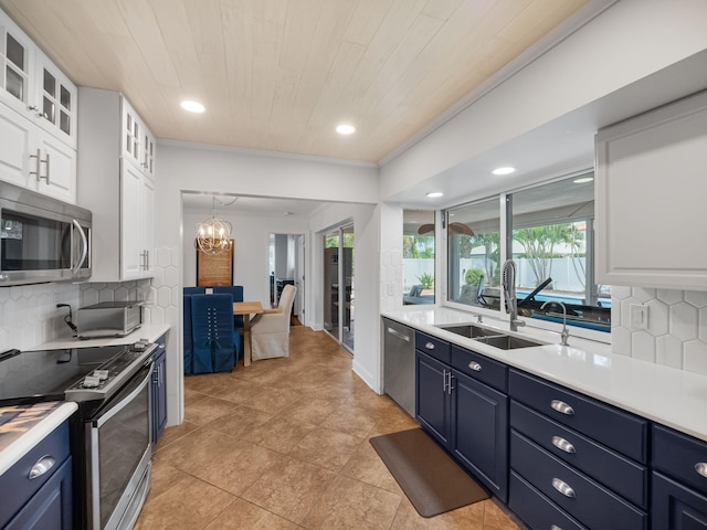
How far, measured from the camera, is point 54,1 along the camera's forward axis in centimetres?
132

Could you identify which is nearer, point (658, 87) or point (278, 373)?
point (658, 87)

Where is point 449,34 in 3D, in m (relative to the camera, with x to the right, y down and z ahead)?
(0.44, -1.06, 1.50)

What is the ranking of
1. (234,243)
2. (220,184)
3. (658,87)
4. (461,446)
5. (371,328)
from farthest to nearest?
(234,243)
(371,328)
(220,184)
(461,446)
(658,87)

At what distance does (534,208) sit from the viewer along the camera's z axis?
2.61m

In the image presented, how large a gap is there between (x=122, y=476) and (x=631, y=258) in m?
2.58

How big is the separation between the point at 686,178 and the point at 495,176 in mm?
1275

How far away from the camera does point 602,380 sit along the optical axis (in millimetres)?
1417

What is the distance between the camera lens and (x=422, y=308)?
3607mm

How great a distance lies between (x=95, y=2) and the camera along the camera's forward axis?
132cm

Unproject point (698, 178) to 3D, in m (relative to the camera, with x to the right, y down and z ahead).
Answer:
(1.30, -0.33, 1.22)

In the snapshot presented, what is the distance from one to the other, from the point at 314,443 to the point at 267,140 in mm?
2496

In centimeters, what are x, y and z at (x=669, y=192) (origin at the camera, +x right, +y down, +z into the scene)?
(128, -29, 131)

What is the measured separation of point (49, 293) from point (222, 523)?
1806 millimetres

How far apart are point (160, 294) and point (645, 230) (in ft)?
10.4

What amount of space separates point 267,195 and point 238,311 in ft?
6.57

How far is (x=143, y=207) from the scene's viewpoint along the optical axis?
95.6 inches

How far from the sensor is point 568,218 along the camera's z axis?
2.31 m

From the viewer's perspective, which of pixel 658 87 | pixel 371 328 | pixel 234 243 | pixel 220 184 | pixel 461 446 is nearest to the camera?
pixel 658 87

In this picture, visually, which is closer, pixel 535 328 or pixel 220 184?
pixel 535 328

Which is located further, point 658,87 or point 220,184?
point 220,184

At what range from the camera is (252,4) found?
1329 millimetres

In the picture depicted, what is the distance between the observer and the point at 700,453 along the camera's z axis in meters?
1.02
